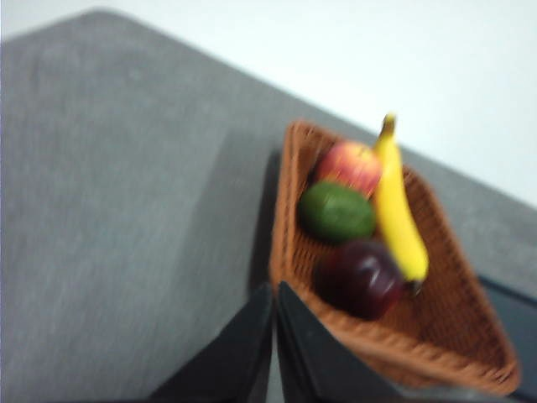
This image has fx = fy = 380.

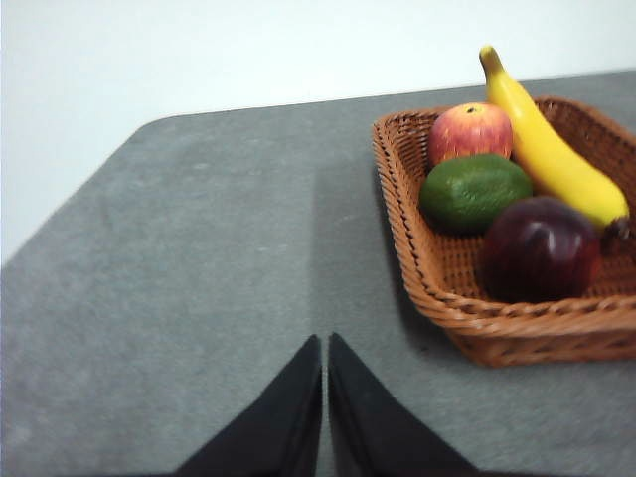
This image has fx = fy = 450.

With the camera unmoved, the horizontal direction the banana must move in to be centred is left.
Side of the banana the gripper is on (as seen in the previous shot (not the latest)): left
